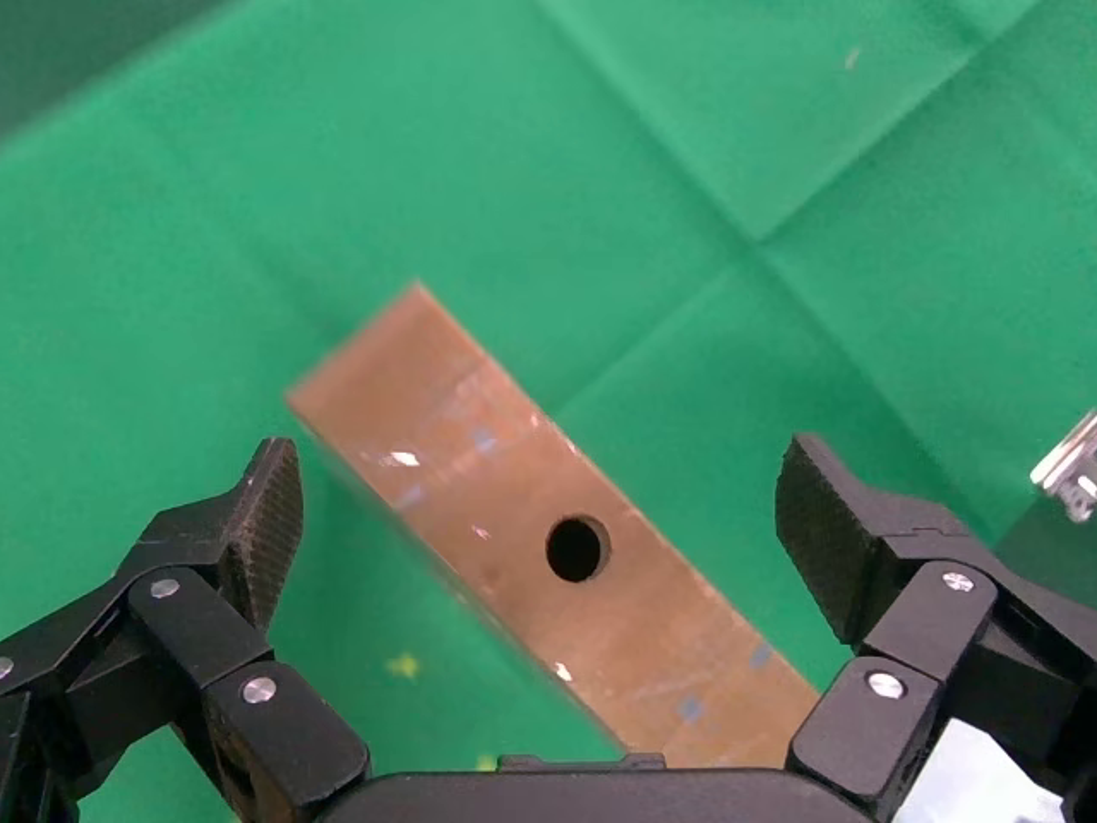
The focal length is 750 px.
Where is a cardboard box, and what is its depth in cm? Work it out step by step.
Location: (410, 402)
Edge pixels: (493, 619), (621, 495)
Apparent size = sqrt((621 - 493)^2 + (619 - 495)^2) = 178 px
Real size: about 5.1 cm
Depth = focal length * real size / apparent size = 750 * 5.1 / 178 = 21.5 cm
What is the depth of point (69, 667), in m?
0.10
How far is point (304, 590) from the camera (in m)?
0.43
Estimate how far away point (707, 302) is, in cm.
49.9
